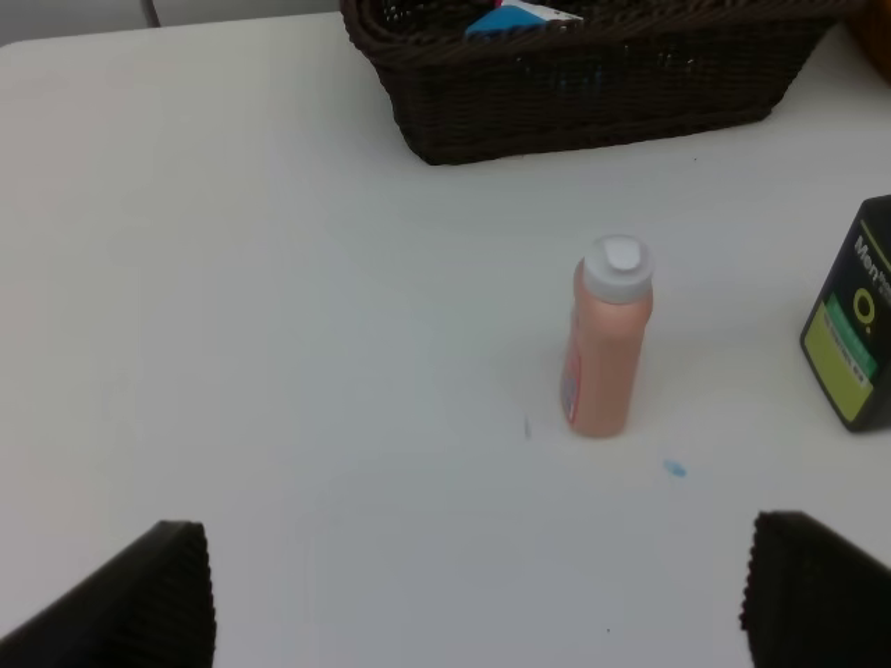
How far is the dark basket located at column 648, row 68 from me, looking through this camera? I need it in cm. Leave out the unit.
49.5
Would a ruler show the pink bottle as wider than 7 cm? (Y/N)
N
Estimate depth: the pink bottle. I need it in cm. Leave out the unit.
34.0
